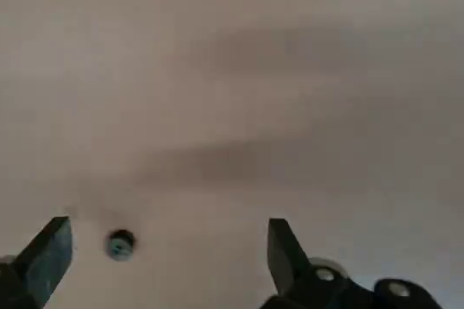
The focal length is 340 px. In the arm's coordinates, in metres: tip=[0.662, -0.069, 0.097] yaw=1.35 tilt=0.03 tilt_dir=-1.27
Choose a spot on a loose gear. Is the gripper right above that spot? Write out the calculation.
Loose gear: at (118, 245)
Going straight down, the gripper lands at: (184, 162)
Offset right in the image ≈ -0.051 m
Offset up in the image ≈ -0.064 m
Image right, in the arm's axes = (cos(yaw), sin(yaw)) = (cos(1.35), sin(1.35)) = (0.219, 0.976)
Image up, in the arm's axes = (-sin(yaw), cos(yaw)) = (-0.976, 0.219)
Move = offset right × image right + offset up × image up = -0.051 × (0.219, 0.976) + (-0.064) × (-0.976, 0.219) = (0.051, -0.064) m
Goal = tip + move = (0.662, -0.069) + (0.051, -0.064) = (0.713, -0.133) m
Length of the move = √(0.051² + (-0.064)²) = 0.082 m
Lined up (within 0.02 m)? 0.082 ≥ 0.02, so no
